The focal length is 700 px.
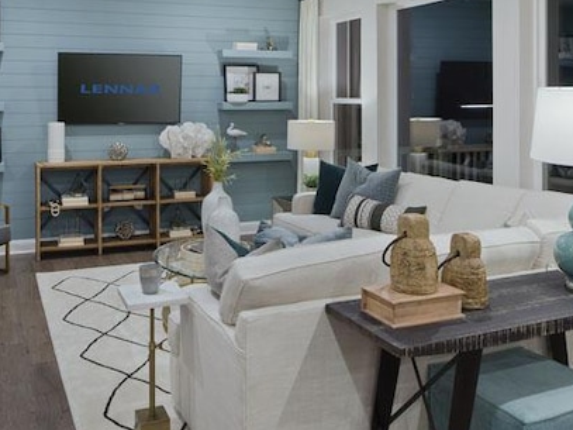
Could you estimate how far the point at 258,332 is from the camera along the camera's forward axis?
2.13 metres

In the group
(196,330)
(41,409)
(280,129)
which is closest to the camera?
(196,330)

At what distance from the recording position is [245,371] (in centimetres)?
214

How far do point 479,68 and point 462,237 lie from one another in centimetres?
329

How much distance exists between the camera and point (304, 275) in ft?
7.40

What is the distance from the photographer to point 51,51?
6.22 m

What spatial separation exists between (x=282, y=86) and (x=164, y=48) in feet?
4.26

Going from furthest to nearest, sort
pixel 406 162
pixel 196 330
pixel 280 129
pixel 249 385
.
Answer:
1. pixel 280 129
2. pixel 406 162
3. pixel 196 330
4. pixel 249 385

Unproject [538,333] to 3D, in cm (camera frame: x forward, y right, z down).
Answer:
(211, 74, 35)

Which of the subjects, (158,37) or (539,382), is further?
(158,37)

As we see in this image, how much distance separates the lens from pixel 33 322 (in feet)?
14.2

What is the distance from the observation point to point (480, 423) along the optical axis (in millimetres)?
2208

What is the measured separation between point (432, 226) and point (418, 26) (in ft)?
6.46

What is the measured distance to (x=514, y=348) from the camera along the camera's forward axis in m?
2.53

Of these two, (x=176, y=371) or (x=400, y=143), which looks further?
(x=400, y=143)

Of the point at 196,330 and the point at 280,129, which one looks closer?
the point at 196,330

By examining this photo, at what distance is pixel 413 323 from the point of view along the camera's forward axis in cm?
204

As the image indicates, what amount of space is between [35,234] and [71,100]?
1262 mm

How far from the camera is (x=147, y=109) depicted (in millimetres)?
6623

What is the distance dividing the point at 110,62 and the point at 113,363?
3625 mm

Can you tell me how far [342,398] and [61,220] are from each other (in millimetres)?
4750

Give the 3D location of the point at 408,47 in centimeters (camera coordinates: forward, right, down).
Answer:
(603, 104, -143)

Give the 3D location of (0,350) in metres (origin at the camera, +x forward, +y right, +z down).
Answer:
(3.83, -1.59, 0.75)
